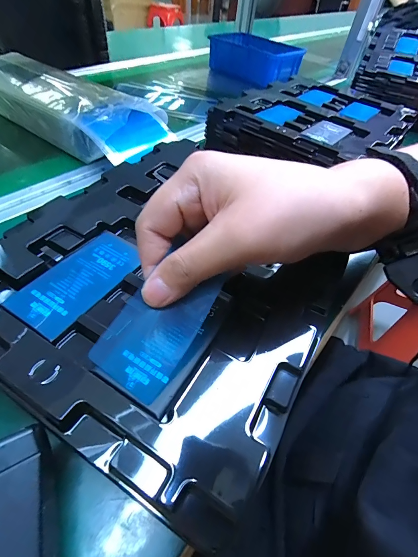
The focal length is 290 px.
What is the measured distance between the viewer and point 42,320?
6.53 inches

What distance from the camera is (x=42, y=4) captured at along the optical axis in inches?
20.82

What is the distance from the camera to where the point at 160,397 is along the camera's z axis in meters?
0.146

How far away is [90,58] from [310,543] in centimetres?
88.2

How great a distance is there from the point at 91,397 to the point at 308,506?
0.242 meters

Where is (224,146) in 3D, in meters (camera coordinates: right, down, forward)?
(0.022, -0.183, 0.404)

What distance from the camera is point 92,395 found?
5.39 inches

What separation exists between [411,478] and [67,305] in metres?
0.216

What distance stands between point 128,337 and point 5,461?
72mm

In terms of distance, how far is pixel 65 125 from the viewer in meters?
0.343

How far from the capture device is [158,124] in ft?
1.249

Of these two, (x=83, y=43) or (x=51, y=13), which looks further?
(x=83, y=43)

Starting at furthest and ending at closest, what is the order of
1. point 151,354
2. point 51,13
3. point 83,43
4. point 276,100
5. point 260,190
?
point 83,43 > point 51,13 > point 276,100 > point 151,354 > point 260,190

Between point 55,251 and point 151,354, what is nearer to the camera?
point 151,354

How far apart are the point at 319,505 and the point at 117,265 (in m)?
0.266

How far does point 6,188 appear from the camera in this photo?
13.73 inches

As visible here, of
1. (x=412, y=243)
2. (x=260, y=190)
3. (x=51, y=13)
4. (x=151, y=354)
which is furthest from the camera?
(x=51, y=13)

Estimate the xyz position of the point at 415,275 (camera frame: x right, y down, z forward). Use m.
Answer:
(0.123, -0.002, 0.174)

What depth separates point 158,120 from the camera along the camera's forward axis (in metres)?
0.385

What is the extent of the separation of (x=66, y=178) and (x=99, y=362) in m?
0.282

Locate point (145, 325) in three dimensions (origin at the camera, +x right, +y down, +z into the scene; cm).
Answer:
(-3.7, 2.8, 16.9)

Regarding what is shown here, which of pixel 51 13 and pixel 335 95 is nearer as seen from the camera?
pixel 335 95

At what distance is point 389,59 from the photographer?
0.582 meters
